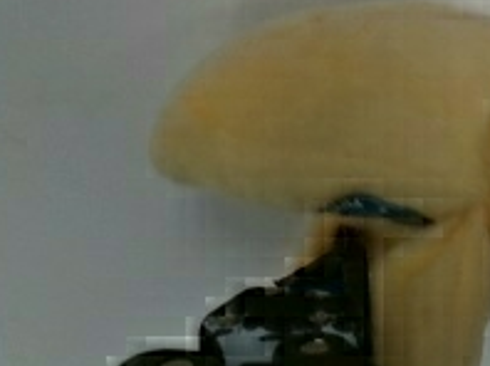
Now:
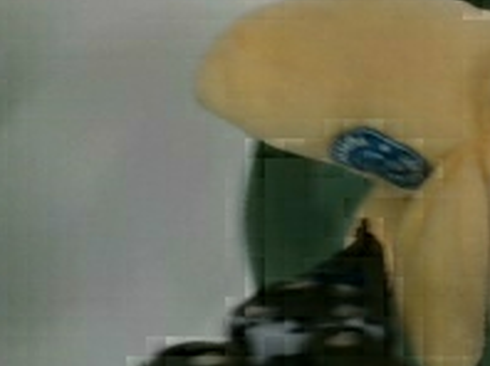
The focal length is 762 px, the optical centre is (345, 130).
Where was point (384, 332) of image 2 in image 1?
on the gripper
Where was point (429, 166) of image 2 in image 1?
moved
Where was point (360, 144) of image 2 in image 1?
moved
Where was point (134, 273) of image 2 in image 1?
out of view
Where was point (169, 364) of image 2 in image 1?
on the gripper
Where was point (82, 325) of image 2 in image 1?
out of view
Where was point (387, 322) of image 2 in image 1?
on the gripper
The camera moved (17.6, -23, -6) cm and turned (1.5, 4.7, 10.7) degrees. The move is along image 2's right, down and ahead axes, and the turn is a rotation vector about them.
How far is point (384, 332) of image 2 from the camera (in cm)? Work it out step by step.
Same point in image 1: it moves with the camera, so can't triangulate
Depth ≈ 11.7 cm
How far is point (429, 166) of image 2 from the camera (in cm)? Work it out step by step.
Same point in image 1: it moved, so can't triangulate
Depth ≈ 15.2 cm
